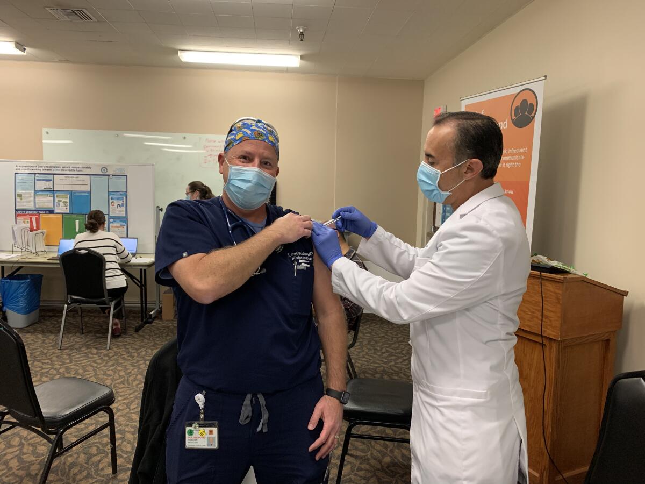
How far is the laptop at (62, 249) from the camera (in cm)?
467.2
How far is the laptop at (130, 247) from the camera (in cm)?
479.7
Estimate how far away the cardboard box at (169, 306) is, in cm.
477.7
